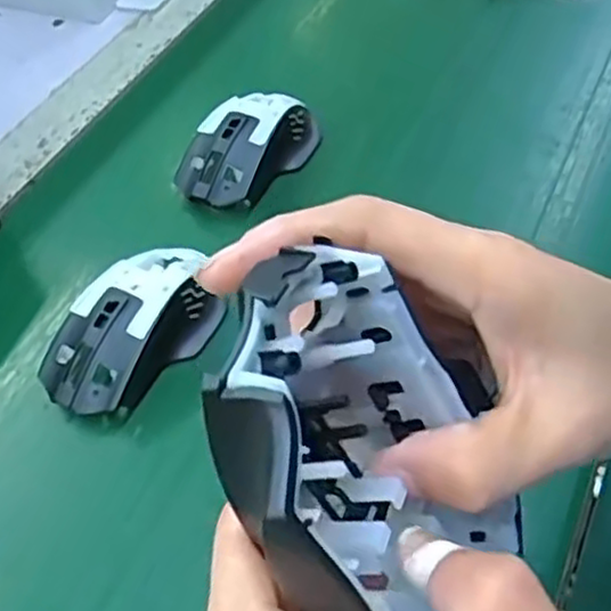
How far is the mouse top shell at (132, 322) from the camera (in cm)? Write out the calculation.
Endpoints: (48, 395), (206, 258)
Physical size ≈ 11.5 cm
Size in pixels = √((206 − 48)² + (395 − 258)²) = 209 px
Focal length ≈ 760 px
Depth = focal length × physical size ÷ size in pixels = 760 × 11.5 ÷ 209 = 41.8 cm
